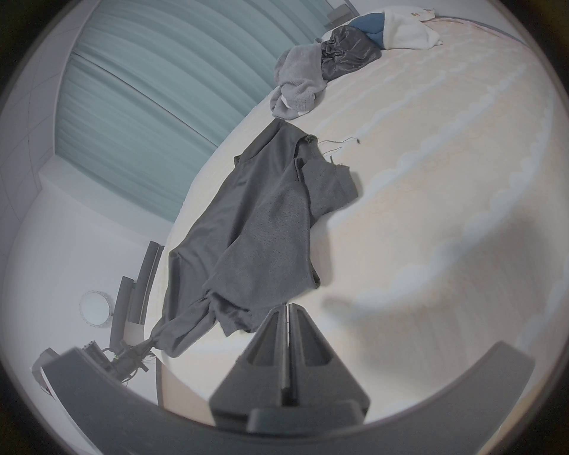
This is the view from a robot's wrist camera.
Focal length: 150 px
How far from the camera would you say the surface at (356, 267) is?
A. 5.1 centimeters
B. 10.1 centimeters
B
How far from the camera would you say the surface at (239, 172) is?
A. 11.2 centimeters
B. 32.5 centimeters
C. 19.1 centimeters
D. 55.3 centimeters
B
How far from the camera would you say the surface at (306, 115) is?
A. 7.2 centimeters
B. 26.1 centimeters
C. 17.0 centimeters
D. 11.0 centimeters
B
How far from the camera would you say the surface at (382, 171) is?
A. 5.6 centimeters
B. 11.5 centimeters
B
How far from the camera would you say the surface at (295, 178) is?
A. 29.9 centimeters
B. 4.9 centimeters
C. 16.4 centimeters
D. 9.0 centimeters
C
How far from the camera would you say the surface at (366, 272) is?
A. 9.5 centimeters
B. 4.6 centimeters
A
